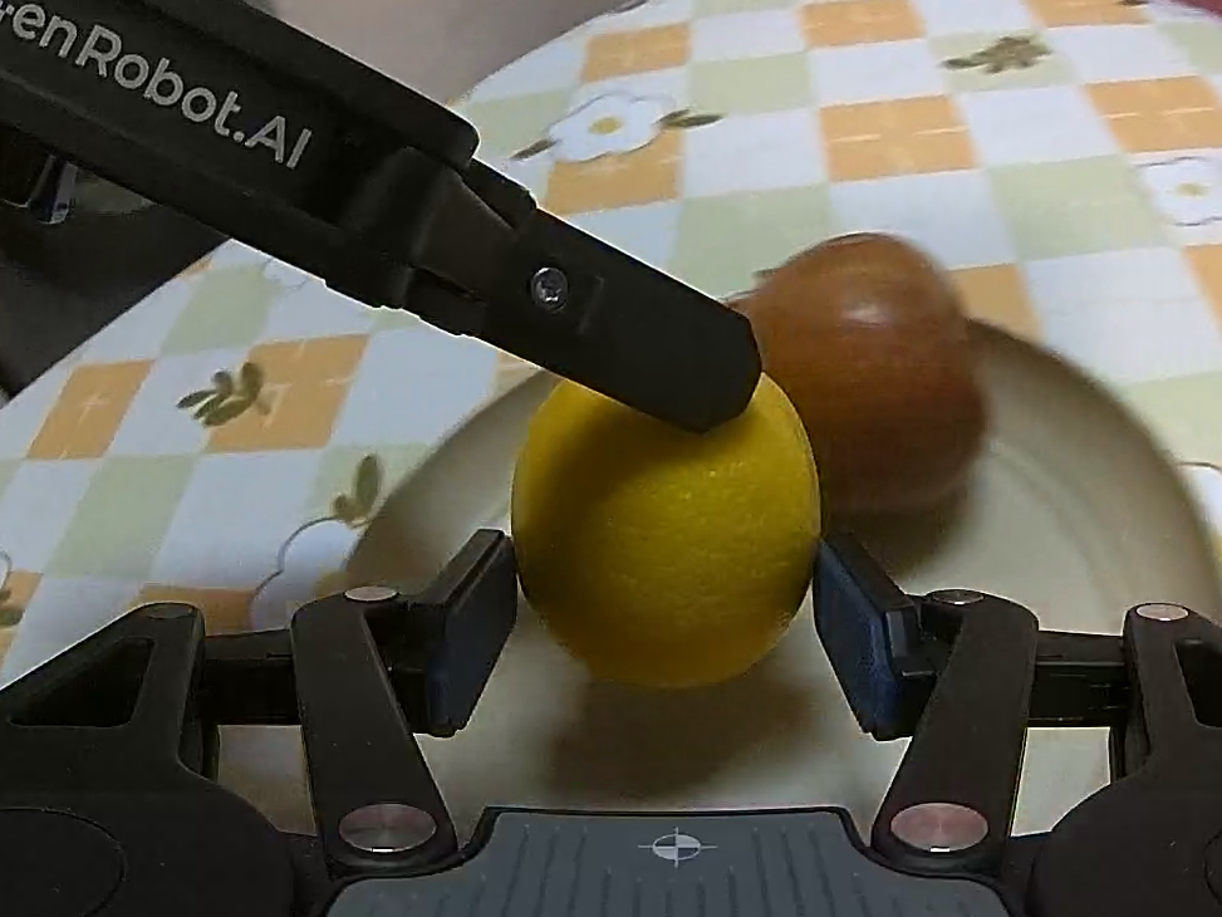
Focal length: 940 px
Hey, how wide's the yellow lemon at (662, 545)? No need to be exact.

4 cm

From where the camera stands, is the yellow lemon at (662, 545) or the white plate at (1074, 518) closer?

the yellow lemon

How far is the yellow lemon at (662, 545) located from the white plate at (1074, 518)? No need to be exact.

12 cm

